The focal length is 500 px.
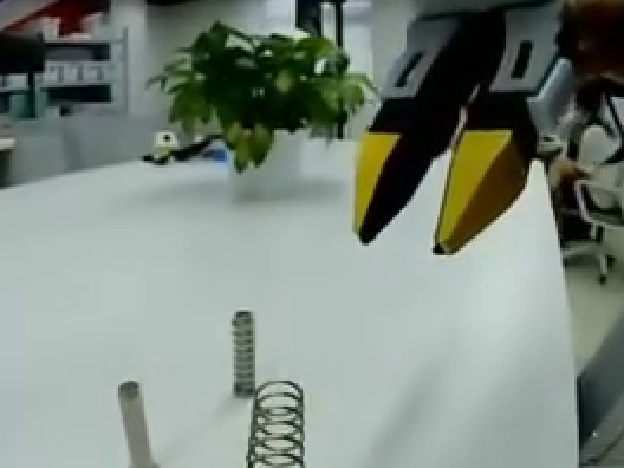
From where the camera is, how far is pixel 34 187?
1.11 meters

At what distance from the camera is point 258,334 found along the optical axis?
40.7 centimetres

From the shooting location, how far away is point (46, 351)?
35.7 cm

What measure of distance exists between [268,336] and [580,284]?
10.124 ft

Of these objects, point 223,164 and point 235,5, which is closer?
point 223,164

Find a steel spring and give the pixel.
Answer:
(273, 455)

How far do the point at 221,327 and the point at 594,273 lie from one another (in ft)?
11.16

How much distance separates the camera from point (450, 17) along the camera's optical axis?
232 mm

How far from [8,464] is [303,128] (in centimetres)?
79.7

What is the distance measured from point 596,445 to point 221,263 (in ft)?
1.45

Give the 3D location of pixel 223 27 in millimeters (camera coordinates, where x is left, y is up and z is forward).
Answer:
(167, 403, 903)

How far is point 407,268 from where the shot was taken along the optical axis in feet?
1.87

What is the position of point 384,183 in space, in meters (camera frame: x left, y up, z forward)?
(-0.029, 0.021, 0.202)

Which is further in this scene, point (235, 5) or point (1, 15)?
point (235, 5)

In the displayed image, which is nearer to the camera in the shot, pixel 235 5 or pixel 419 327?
pixel 419 327

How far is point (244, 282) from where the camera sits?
0.52 meters

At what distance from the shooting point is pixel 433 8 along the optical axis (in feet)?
0.76

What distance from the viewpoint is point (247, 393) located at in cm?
32.1

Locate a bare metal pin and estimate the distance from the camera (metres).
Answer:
(140,433), 0.227 metres
